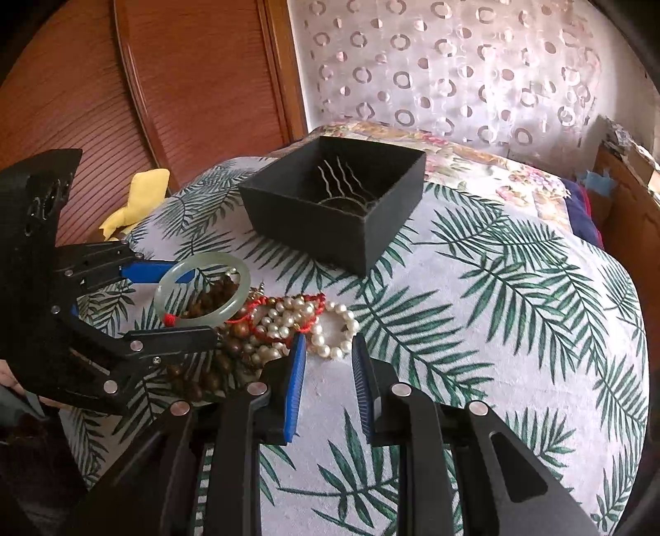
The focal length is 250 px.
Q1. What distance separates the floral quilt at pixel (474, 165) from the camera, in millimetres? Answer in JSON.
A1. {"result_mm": 891}

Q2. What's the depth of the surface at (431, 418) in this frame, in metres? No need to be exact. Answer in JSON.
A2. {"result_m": 0.06}

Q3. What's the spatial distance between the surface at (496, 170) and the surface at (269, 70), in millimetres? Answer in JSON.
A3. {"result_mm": 1154}

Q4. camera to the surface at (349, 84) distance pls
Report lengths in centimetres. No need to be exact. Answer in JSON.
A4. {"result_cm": 160}

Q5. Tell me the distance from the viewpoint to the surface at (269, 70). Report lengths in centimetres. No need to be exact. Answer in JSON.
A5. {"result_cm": 90}

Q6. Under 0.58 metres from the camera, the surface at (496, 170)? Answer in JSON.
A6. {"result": false}

